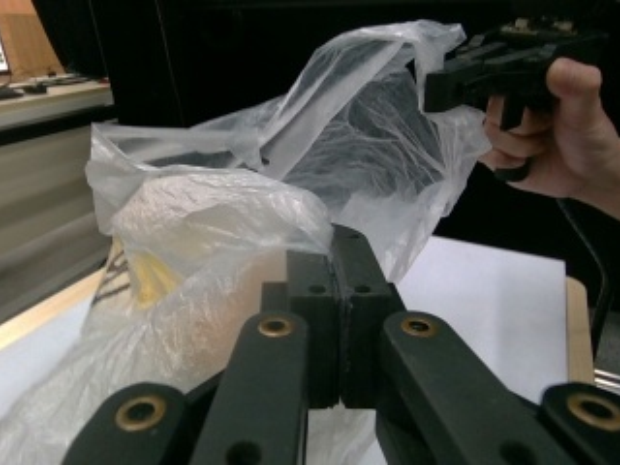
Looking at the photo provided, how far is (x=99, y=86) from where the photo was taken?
173.0 centimetres

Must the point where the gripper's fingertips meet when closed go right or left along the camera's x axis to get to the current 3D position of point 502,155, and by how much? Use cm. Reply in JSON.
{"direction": "right", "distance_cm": 14.0}

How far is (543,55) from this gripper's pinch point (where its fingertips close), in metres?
0.22

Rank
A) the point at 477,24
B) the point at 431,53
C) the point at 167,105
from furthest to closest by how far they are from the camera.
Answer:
the point at 167,105, the point at 477,24, the point at 431,53

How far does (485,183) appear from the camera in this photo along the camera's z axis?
4.607 ft

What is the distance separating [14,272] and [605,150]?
2175 millimetres

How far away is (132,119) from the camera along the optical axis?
4.681 ft

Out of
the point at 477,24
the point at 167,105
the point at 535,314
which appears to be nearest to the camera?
the point at 535,314

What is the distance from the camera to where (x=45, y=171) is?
1.55m

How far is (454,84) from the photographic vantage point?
0.24 metres

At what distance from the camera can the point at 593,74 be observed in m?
0.26

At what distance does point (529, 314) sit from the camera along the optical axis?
0.48 m

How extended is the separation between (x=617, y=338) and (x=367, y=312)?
169.1cm

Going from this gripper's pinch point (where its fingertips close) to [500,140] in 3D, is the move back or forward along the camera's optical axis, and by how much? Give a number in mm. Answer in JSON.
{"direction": "forward", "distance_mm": 198}

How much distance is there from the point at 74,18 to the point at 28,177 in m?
0.92

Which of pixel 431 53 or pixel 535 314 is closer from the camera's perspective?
pixel 431 53

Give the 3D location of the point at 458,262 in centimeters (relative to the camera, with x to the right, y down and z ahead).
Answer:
(19.6, 4.0, 57.4)

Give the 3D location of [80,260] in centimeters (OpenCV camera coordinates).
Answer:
(-109.7, 13.4, 193.3)

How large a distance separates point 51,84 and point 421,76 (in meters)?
1.97

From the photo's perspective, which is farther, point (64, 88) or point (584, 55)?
point (64, 88)

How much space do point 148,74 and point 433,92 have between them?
56.53 inches

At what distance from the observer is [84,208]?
1743 millimetres

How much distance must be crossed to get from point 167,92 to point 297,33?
0.52m

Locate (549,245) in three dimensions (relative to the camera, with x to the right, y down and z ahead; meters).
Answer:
(0.776, 0.041, 1.417)

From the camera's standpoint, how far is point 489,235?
58.27 inches

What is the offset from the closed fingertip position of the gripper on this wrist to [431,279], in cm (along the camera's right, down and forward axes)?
(14.9, 5.2, 42.5)

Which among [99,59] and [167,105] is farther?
[99,59]
